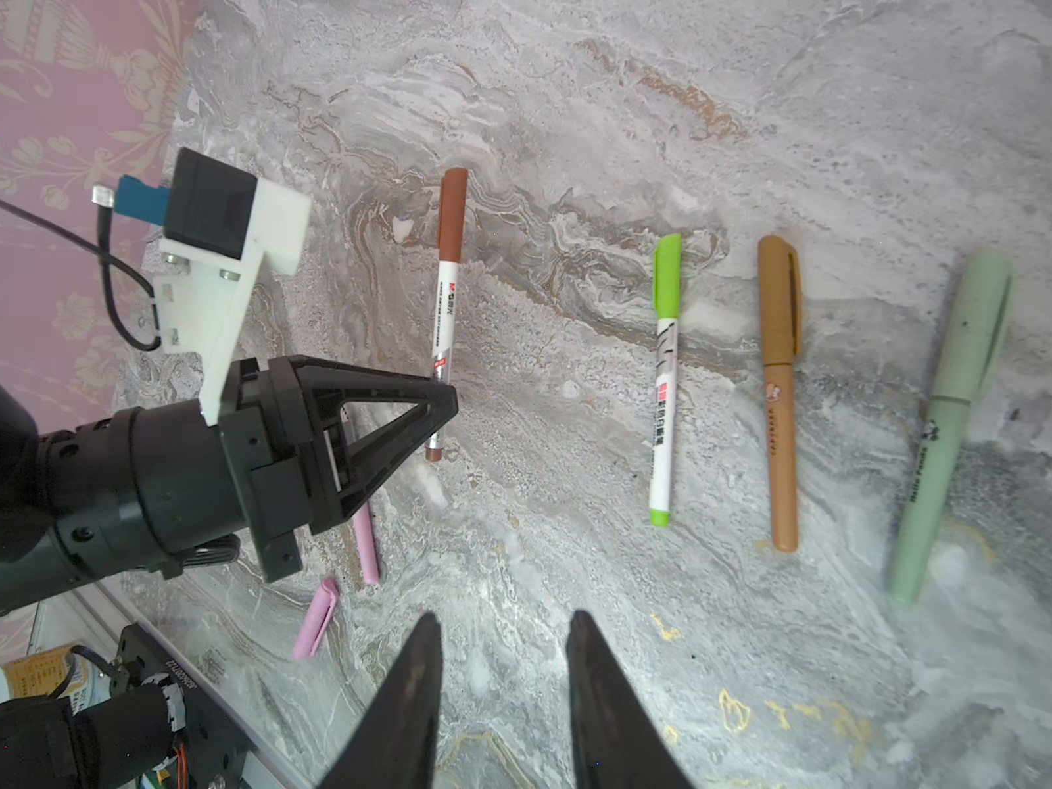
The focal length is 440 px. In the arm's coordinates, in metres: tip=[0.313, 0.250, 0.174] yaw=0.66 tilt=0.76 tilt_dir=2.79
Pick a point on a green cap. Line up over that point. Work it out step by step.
Green cap: at (666, 286)
Spot straight below the gripper: (637, 535)
Offset right in the image ≈ 0.023 m
Offset up in the image ≈ 0.121 m
Image right, in the arm's axes = (cos(yaw), sin(yaw)) = (cos(0.66), sin(0.66)) = (0.790, 0.613)
Image up, in the arm's axes = (-sin(yaw), cos(yaw)) = (-0.613, 0.790)
Move = offset right * image right + offset up * image up = 0.023 * (0.790, 0.613) + 0.121 * (-0.613, 0.790) = (-0.056, 0.110) m
Target = tip + move = (0.313, 0.250) + (-0.056, 0.110) = (0.257, 0.360) m
Distance to move = sqrt((-0.056)^2 + 0.110^2) = 0.123 m
Lined up before the move (within 0.02 m)? 0.123 >= 0.02, so no
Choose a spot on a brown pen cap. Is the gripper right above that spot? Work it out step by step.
Brown pen cap: at (455, 176)
Spot straight below the gripper: (637, 535)
Offset right in the image ≈ -0.065 m
Offset up in the image ≈ 0.166 m
Image right, in the arm's axes = (cos(yaw), sin(yaw)) = (cos(0.66), sin(0.66)) = (0.790, 0.613)
Image up, in the arm's axes = (-sin(yaw), cos(yaw)) = (-0.613, 0.790)
Move = offset right * image right + offset up * image up = -0.065 * (0.790, 0.613) + 0.166 * (-0.613, 0.790) = (-0.153, 0.091) m
Target = tip + move = (0.313, 0.250) + (-0.153, 0.091) = (0.160, 0.341) m
Distance to move = sqrt((-0.153)^2 + 0.091^2) = 0.178 m
Lined up (within 0.02 m)? 0.178 >= 0.02, so no
